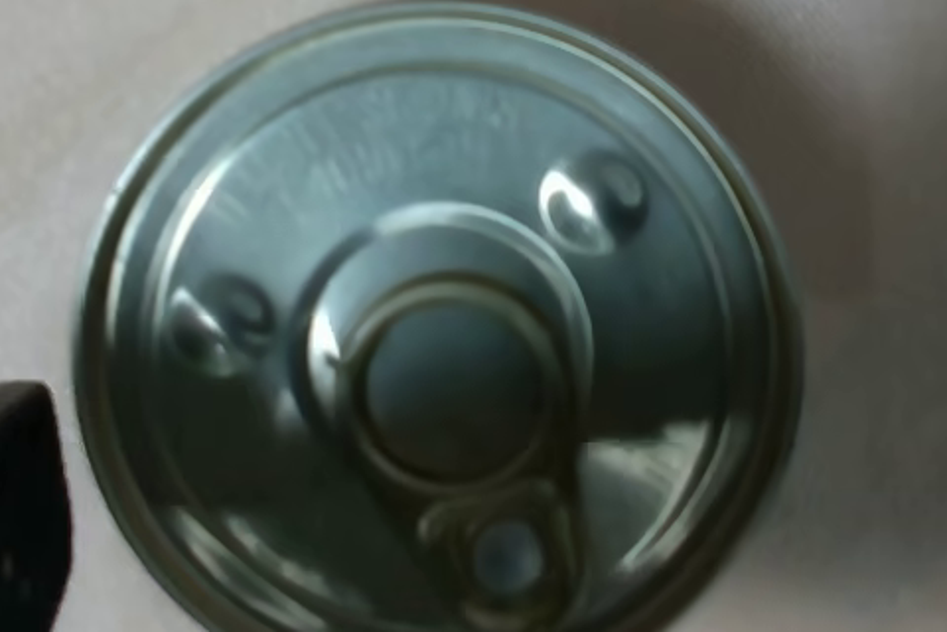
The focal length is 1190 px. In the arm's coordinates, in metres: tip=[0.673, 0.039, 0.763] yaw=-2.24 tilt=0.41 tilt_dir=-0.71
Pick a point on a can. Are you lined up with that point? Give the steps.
Can: pixel (324, 366)
Where the gripper would land: (495, 414)
Error right in the picture: about -0.018 m
Error up in the picture: about 0.010 m
Picture right, in the arm's axes = (cos(yaw), sin(yaw)) = (cos(-2.24), sin(-2.24)) = (-0.620, -0.784)
Picture up, in the arm's axes = (-sin(yaw), cos(yaw)) = (0.784, -0.620)
Move = error right * picture right + error up * picture up = -0.018 * (-0.620, -0.784) + 0.010 * (0.784, -0.620) = (0.019, 0.008) m
Goal = tip + move = (0.673, 0.039) + (0.019, 0.008) = (0.692, 0.047) m
Distance to move = sqrt(0.019^2 + 0.008^2) = 0.021 m
Lined up (within 0.02 m)? 0.021 >= 0.02, so no
